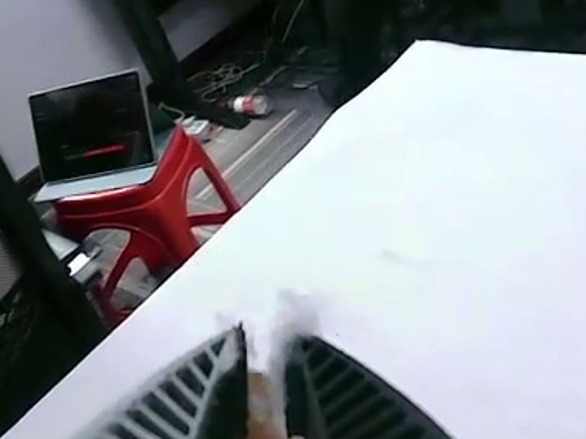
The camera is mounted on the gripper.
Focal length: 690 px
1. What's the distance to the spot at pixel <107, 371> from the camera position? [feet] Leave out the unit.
1.7
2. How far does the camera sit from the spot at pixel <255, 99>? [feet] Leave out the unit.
7.5
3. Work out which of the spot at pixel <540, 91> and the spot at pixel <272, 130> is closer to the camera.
spot at pixel <540, 91>
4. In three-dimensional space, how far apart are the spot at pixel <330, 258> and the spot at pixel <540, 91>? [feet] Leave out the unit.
0.8
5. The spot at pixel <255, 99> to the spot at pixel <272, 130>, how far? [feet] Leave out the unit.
0.5
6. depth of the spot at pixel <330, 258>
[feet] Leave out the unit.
1.8
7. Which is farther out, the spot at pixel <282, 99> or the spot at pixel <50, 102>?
spot at pixel <282, 99>
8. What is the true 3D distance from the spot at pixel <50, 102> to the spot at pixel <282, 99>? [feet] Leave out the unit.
3.5
